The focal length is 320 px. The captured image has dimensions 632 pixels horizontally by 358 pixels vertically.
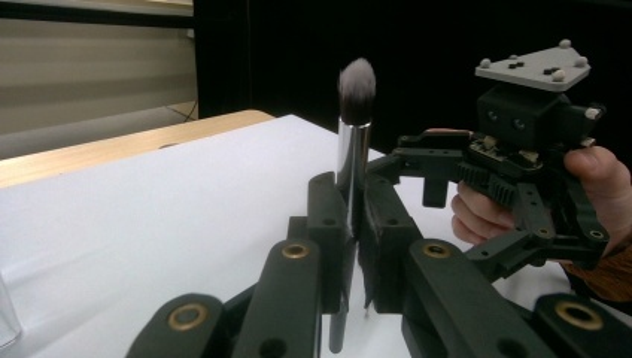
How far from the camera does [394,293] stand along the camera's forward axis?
0.079 metres

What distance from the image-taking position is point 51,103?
1.266 meters

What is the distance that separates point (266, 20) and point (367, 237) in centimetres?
141.3

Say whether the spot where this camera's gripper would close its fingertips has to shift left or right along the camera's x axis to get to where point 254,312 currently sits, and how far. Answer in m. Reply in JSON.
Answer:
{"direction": "left", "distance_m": 0.020}

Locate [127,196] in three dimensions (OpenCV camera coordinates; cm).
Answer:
(-20.1, 1.8, 34.2)

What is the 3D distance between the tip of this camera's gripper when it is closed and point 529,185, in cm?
13.9

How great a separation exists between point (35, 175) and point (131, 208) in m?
0.153

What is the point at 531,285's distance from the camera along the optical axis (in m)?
0.336

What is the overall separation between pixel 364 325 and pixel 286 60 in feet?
4.000

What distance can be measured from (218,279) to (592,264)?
0.818 ft

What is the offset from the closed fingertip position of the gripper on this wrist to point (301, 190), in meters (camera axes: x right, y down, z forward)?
(-0.029, 0.007, 0.305)

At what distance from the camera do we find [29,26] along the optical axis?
3.683 ft

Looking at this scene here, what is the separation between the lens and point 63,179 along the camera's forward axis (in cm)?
34.6

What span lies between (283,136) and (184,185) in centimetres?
21.8

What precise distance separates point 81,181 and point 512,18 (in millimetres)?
950

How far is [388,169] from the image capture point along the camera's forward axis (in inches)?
9.34

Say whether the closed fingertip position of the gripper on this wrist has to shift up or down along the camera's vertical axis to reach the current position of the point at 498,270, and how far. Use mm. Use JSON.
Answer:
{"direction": "down", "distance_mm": 36}

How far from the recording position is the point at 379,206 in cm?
8.3

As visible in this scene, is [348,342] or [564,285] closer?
[348,342]

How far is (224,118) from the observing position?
63.1cm

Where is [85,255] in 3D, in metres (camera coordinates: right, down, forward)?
(-0.191, 0.064, 0.266)

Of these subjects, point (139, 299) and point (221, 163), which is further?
point (221, 163)

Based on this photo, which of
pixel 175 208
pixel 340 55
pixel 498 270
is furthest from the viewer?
pixel 340 55

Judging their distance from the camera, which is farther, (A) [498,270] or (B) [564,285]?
(B) [564,285]

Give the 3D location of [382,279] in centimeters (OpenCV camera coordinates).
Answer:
(1.6, 2.4, 7.8)

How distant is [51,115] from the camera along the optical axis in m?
1.282

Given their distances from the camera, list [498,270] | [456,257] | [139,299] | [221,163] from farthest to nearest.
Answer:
[221,163]
[139,299]
[498,270]
[456,257]
